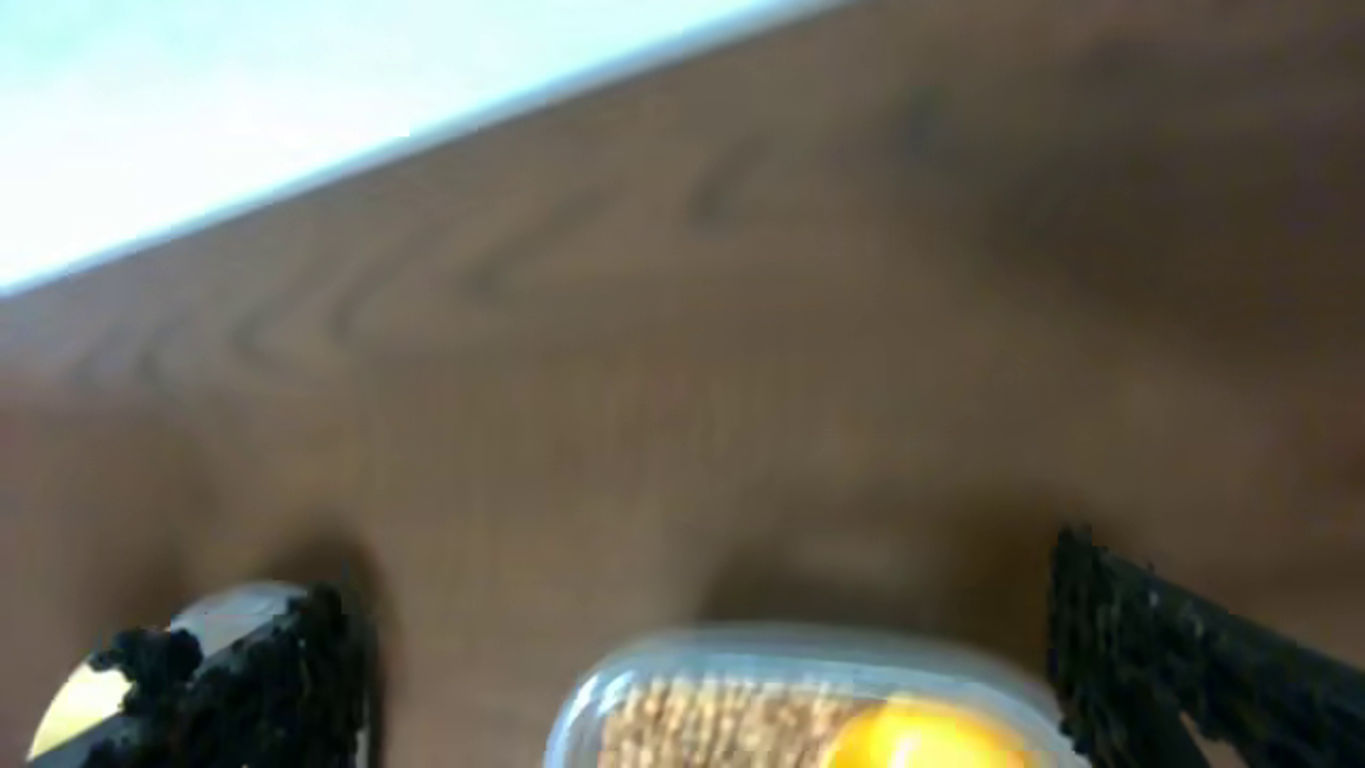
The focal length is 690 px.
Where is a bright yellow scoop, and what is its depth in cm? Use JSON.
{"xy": [911, 734], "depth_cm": 18.4}
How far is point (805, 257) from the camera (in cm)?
29.6
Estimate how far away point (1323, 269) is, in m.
0.22
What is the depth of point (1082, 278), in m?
0.25
